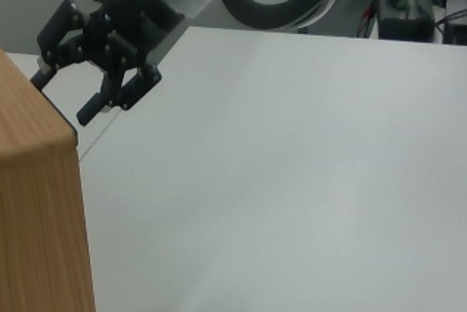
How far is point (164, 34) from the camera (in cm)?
94.8
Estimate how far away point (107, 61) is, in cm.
97.9
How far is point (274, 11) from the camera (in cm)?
79.8
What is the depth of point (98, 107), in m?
1.020
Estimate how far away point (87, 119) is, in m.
1.029
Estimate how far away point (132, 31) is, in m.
0.933
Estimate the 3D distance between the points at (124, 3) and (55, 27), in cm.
7.7
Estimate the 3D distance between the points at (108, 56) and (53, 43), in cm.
6.4
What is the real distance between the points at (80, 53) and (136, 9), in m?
0.078
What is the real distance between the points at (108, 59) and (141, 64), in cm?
3.9
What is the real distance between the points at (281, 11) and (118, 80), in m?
0.246
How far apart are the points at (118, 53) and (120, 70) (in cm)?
1.8
